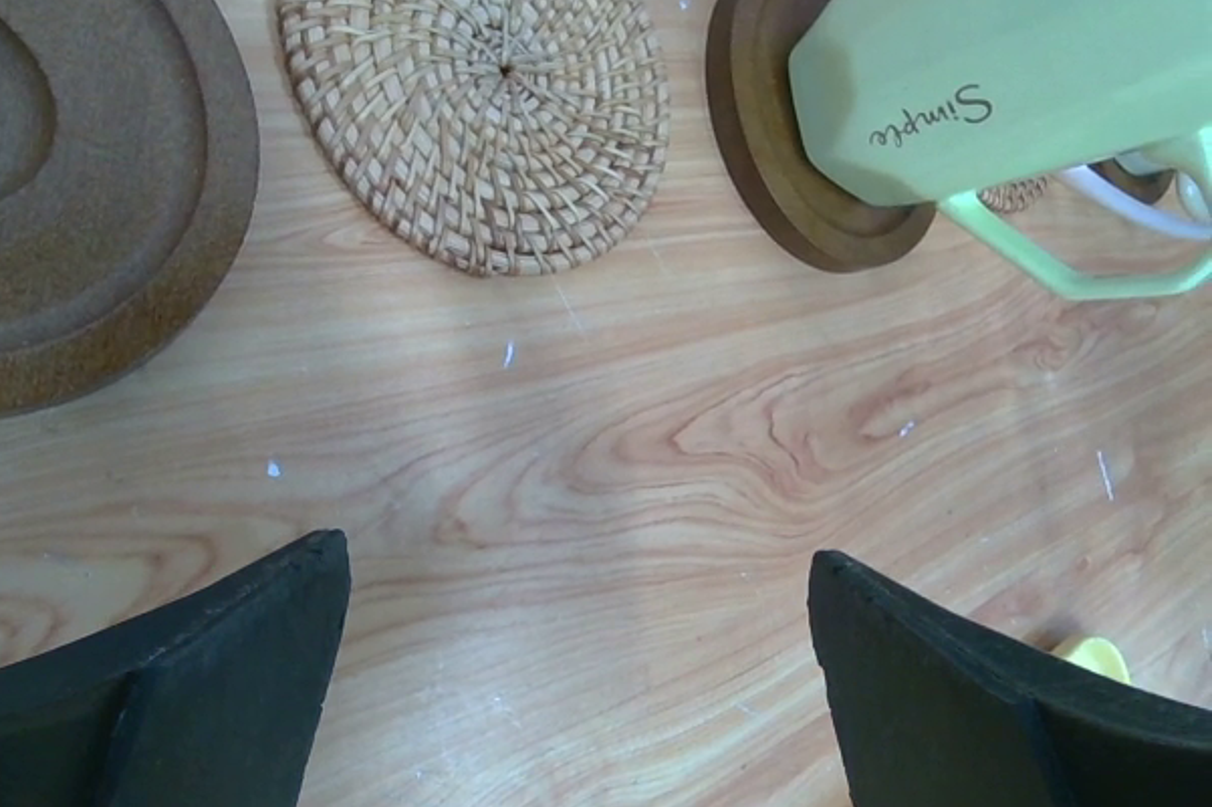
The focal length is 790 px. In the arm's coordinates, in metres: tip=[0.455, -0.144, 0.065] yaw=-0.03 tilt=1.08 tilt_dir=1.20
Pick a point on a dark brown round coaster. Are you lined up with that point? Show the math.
Dark brown round coaster: pixel (89, 120)
Going straight down, the gripper lands at: (467, 552)
Error right in the image ≈ -0.085 m
Error up in the image ≈ 0.078 m
Image right, in the arm's axes = (cos(yaw), sin(yaw)) = (cos(-0.03), sin(-0.03)) = (1.000, -0.030)
Image up, in the arm's axes = (-sin(yaw), cos(yaw)) = (0.030, 1.000)
Move = error right × image right + error up × image up = -0.085 × (1.000, -0.030) + 0.078 × (0.030, 1.000) = (-0.083, 0.081) m
Goal = tip + move = (0.455, -0.144) + (-0.083, 0.081) = (0.372, -0.063) m
Length of the move = √((-0.083)² + 0.081²) = 0.116 m
Lined up (within 0.02 m)? 0.116 ≥ 0.02, so no
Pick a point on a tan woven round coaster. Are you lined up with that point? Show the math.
Tan woven round coaster: pixel (489, 103)
Going straight down, the gripper lands at: (467, 552)
Error right in the image ≈ -0.003 m
Error up in the image ≈ 0.110 m
Image right, in the arm's axes = (cos(yaw), sin(yaw)) = (cos(-0.03), sin(-0.03)) = (1.000, -0.030)
Image up, in the arm's axes = (-sin(yaw), cos(yaw)) = (0.030, 1.000)
Move = error right × image right + error up × image up = -0.003 × (1.000, -0.030) + 0.110 × (0.030, 1.000) = (0.000, 0.110) m
Goal = tip + move = (0.455, -0.144) + (0.000, 0.110) = (0.455, -0.034) m
Length of the move = √(0.000² + 0.110²) = 0.110 m
Lined up (within 0.02 m)? 0.110 ≥ 0.02, so no
